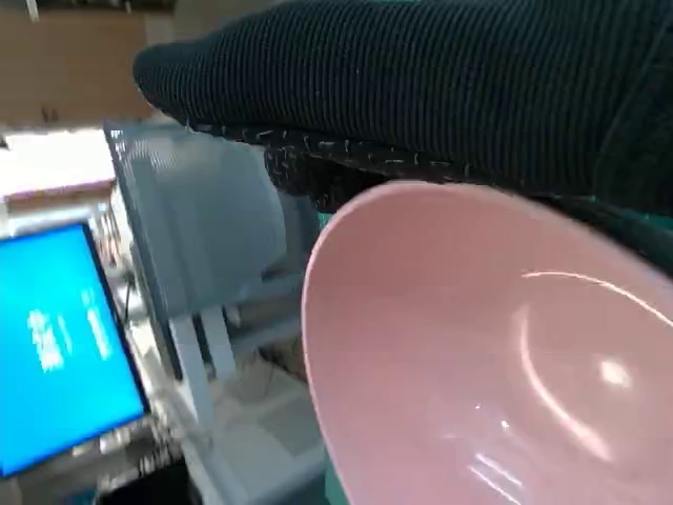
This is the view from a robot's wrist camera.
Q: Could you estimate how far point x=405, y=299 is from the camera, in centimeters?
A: The depth is 11.6 centimeters.
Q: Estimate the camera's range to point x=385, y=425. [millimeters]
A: Maybe 127 millimeters.
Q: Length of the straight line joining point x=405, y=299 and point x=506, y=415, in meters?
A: The distance is about 0.046 meters.
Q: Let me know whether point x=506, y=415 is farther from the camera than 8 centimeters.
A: Yes
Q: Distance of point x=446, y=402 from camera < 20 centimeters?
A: Yes
